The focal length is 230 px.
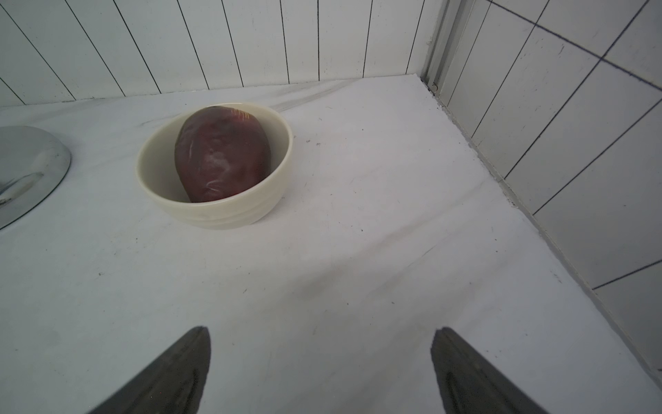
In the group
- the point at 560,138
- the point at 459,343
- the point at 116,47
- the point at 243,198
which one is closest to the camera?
the point at 459,343

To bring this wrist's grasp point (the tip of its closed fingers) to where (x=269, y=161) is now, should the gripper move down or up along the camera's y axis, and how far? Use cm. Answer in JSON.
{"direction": "up", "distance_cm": 8.5}

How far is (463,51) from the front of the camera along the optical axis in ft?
1.161

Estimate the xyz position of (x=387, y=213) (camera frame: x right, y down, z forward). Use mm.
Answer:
(61, 5, 214)

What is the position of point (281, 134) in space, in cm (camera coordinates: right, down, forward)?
(-3.4, -5.6, 19.1)

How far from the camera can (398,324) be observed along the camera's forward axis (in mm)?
159

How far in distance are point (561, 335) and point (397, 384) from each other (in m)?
0.118

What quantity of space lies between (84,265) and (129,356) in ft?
0.302

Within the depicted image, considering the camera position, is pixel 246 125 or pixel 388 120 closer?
pixel 246 125

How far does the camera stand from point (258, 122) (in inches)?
7.26

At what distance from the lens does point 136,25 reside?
31.3 cm

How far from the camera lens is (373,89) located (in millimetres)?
363

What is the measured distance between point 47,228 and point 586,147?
0.515 meters

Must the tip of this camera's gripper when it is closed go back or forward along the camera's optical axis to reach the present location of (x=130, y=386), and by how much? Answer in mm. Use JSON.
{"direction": "back", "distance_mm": 31}

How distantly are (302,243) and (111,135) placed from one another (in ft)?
0.979

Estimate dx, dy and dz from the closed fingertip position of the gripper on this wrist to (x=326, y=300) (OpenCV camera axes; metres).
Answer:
(0.003, 0.013, 0.073)

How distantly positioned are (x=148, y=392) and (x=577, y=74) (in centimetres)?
38.0

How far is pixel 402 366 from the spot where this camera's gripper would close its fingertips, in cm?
8.1

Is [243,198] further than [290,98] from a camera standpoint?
No

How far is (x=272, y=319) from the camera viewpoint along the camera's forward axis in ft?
0.529

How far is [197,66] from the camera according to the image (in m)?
0.352

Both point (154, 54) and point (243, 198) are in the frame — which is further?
point (154, 54)

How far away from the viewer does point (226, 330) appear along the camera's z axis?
0.158 meters

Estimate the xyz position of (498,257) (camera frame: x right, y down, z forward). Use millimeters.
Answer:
(144, 38, 189)

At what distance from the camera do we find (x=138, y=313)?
165 mm

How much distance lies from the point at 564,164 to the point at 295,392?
1.063ft

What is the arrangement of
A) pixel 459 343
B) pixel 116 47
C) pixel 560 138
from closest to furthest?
pixel 459 343 < pixel 560 138 < pixel 116 47
